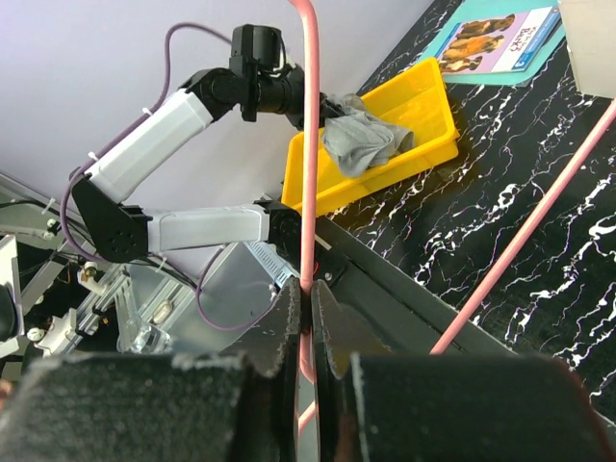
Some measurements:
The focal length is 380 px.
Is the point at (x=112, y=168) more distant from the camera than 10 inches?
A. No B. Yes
B
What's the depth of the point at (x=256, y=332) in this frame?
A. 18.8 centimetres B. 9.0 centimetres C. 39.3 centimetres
B
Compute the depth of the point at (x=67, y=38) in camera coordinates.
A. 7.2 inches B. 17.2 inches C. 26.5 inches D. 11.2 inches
C
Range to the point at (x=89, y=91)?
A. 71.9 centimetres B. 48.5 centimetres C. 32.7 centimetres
A
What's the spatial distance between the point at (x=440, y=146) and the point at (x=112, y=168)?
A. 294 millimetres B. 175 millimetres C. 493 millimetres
C
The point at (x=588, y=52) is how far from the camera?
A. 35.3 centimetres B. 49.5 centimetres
B
